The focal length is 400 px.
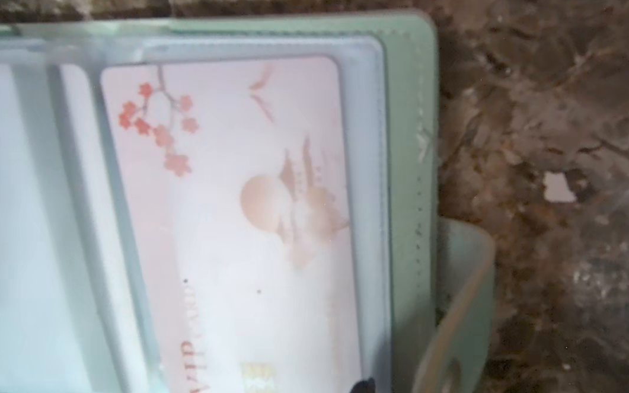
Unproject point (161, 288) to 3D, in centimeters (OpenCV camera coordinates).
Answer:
(-3.7, 2.2, 11.4)

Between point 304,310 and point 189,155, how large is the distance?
4.3 centimetres

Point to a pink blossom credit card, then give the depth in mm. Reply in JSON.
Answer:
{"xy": [238, 236], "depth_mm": 101}

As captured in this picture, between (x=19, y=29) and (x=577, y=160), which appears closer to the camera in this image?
(x=577, y=160)

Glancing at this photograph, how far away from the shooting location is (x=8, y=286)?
13.3cm

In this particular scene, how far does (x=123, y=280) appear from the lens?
0.389 ft

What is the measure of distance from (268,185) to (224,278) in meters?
0.027

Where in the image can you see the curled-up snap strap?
(447, 346)

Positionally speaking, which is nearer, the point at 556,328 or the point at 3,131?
the point at 556,328

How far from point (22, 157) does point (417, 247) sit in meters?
0.100

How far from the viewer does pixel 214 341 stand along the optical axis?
113mm

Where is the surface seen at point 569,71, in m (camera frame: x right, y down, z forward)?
(0.051, -0.024, 0.071)

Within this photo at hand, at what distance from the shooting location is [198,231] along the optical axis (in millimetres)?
105

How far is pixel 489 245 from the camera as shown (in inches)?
3.42

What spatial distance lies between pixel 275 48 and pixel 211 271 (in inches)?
2.08

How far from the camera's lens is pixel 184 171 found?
101 mm

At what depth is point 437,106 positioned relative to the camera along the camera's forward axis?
0.081 metres

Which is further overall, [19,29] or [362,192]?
[19,29]

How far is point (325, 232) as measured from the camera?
93 mm
